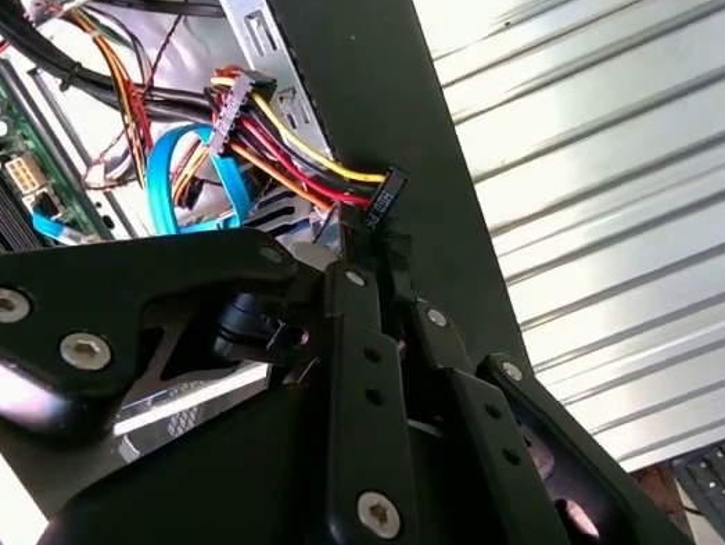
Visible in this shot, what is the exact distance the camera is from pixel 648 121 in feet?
1.152

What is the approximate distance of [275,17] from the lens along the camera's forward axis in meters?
0.153

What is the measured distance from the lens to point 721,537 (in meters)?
0.625

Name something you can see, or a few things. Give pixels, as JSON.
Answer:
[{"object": "wires", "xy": [293, 151]}, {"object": "black cable plug", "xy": [384, 200]}]

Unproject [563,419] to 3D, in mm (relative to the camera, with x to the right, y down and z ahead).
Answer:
(40, 30, 111)

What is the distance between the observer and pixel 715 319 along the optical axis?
0.414 metres

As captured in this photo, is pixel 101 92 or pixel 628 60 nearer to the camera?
pixel 101 92

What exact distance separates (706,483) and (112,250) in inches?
26.54

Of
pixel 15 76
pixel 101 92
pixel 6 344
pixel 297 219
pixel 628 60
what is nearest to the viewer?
pixel 6 344

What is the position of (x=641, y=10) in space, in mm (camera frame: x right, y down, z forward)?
(159, -150, 325)

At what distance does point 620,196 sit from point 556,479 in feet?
1.007

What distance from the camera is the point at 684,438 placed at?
1.494 feet

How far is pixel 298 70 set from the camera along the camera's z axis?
16.0 centimetres

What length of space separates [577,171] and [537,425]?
28.7 cm

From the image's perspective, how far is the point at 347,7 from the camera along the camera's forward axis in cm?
15.1

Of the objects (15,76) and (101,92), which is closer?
(101,92)

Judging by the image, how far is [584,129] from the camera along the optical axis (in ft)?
1.145
